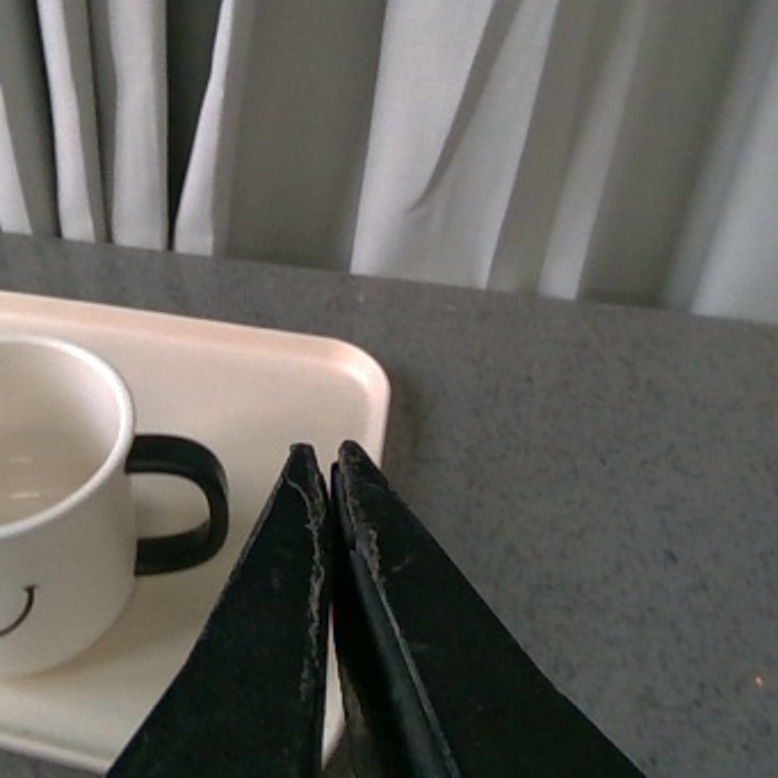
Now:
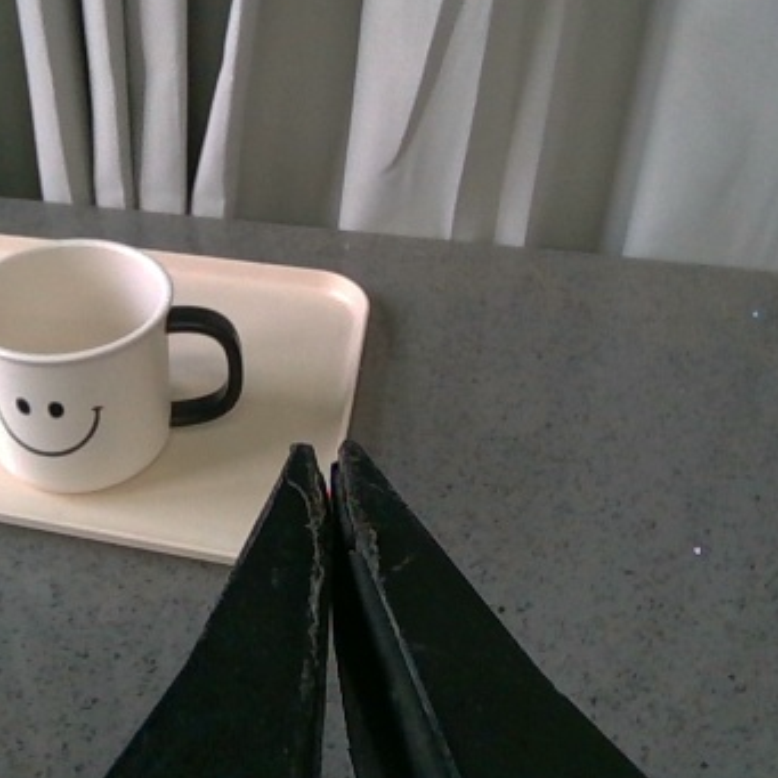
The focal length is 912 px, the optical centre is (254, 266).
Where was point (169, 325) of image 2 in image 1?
[131, 464]
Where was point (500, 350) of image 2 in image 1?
[554, 448]
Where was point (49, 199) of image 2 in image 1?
[5, 228]
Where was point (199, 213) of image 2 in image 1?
[183, 249]
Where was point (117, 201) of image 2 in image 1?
[85, 233]
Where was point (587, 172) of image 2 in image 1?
[657, 212]
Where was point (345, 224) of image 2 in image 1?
[359, 267]
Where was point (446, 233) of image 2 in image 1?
[481, 281]
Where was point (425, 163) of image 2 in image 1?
[460, 201]
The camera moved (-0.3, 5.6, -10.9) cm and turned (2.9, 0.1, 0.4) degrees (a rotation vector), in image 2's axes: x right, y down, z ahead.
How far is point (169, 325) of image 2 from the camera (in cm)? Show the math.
In image 1: (131, 464)
Lens distortion: small
Corrected for the turn = (131, 464) rotated by (-2.9, -0.1, -0.4) degrees = (129, 514)
Shift in y = 514 - 325 = 189 px
Pixels from centre = 514 - 266 = 248 px
Depth = (focal length · move down - pixels from centre · move ahead) / shift = (912 · 5.6 - 248 · (-10.9)) / 189 = (5107.2 - (-2703.2)) / 189 = 7810.4 / 189 = 41.3 cm
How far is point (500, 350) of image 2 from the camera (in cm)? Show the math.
In image 1: (554, 448)
Lens distortion: small
Corrected for the turn = (554, 448) rotated by (-2.9, -0.1, -0.4) degrees = (557, 494)
Shift in y = 494 - 350 = 144 px
Pixels from centre = 494 - 266 = 228 px
Depth = (focal length · move down - pixels from centre · move ahead) / shift = (912 · 5.6 - 228 · (-10.9)) / 144 = (5107.2 - (-2485.2)) / 144 = 7592.4 / 144 = 52.7 cm
